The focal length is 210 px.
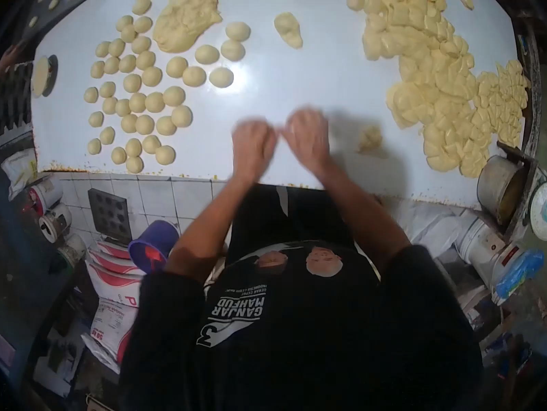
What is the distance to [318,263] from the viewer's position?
1.017 feet

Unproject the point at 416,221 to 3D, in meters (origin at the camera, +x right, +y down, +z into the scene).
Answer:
(0.672, 0.077, 0.822)

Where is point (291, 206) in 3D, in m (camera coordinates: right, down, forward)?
(0.090, 0.007, 1.058)

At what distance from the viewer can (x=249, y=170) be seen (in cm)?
42.8

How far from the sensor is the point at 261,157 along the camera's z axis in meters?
0.430

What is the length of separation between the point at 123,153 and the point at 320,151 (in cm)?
50.9

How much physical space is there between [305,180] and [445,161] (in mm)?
415

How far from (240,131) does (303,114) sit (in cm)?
13.2

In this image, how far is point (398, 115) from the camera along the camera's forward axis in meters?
0.397

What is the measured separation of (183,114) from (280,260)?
371 mm

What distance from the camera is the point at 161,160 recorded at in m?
0.447

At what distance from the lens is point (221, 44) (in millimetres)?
339

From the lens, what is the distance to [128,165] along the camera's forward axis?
1.492 feet

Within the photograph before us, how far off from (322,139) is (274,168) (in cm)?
13.5

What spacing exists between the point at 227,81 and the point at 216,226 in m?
0.298

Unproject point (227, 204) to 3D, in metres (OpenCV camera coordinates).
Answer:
(-0.091, -0.002, 0.409)

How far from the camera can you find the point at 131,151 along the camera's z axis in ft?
1.451

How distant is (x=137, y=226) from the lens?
1.548 metres
